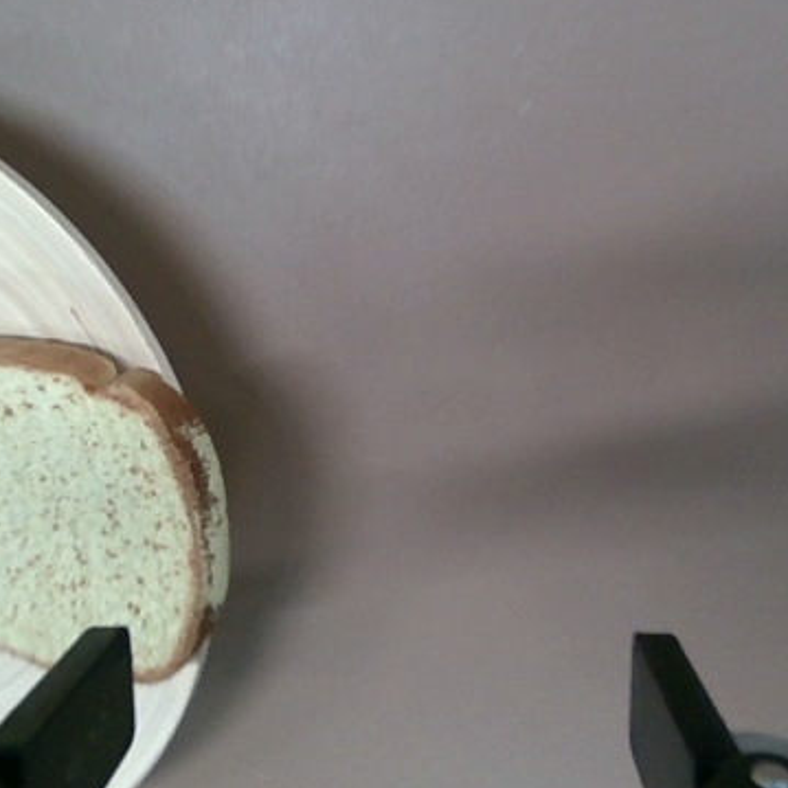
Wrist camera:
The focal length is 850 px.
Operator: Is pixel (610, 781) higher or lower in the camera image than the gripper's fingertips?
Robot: In the camera image, pixel (610, 781) appears lower than the gripper's fingertips.
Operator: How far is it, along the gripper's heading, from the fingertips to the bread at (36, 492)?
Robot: Close to 102 mm.
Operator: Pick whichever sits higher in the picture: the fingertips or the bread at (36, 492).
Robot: In the picture, the bread at (36, 492) appears higher than the fingertips.
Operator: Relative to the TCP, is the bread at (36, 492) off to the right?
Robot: nope
